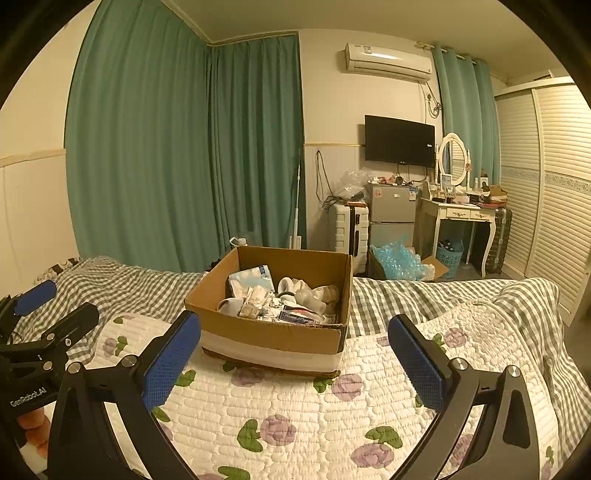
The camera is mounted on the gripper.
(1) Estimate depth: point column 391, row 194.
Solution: 1.615m.
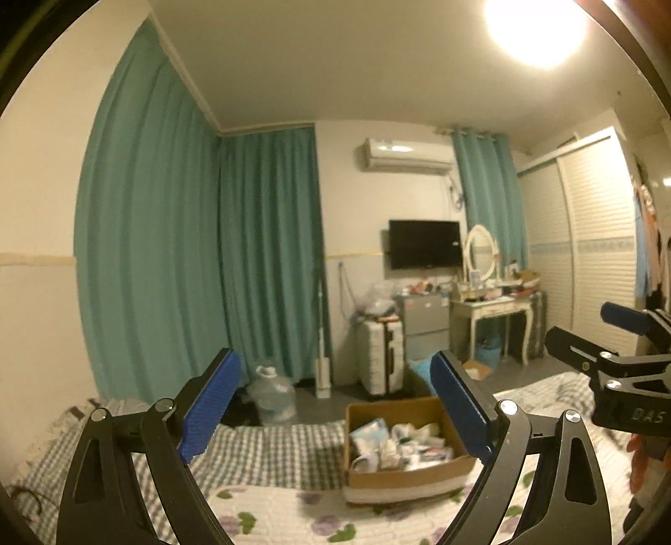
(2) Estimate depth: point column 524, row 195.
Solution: 2.159m.
